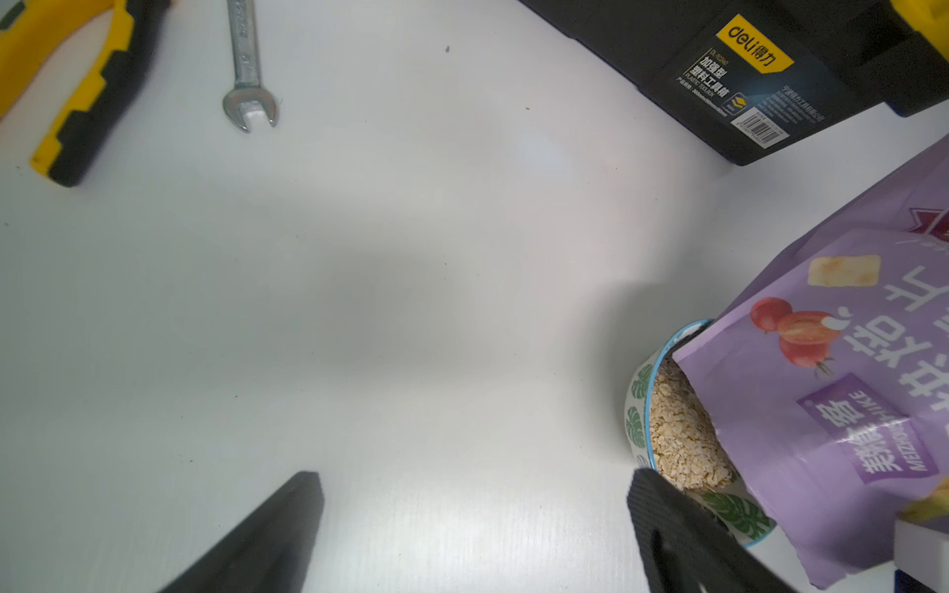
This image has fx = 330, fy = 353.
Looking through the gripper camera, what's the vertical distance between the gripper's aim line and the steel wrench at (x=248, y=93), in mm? up 99
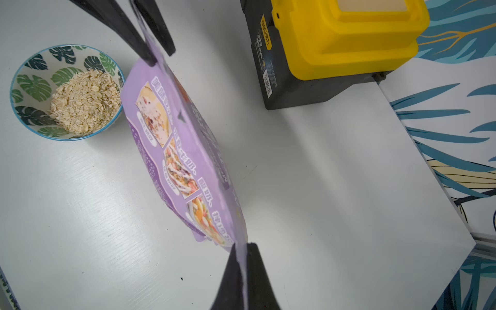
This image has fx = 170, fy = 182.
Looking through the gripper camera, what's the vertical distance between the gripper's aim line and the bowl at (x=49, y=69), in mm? up 77
